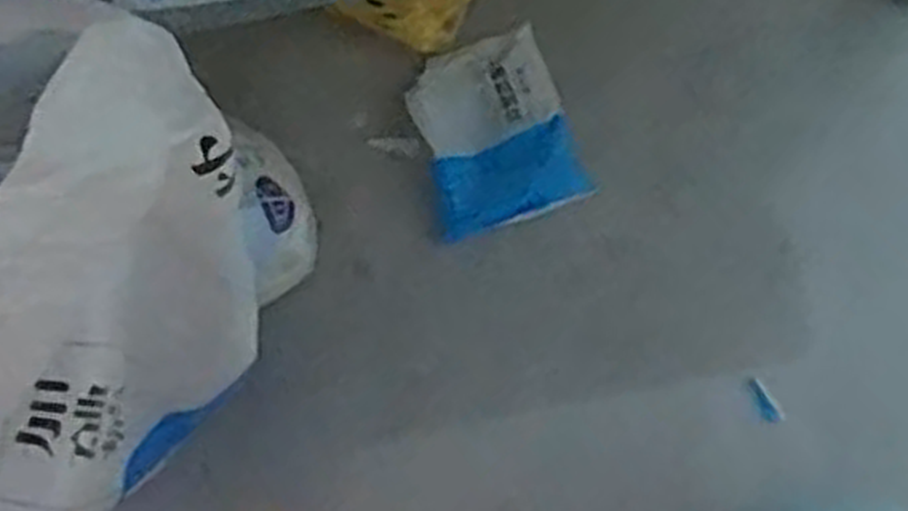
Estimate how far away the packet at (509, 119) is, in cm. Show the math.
Opposite edges: (461, 47), (522, 221)
Actual span ≈ 13.7 cm
Span in the image = √((522 − 461)² + (221 − 47)²) = 184 px
Focal length ≈ 1070 px
Distance from the camera = focal length × actual span / span in the image = 1070 × 13.7 / 184 = 79.7 cm
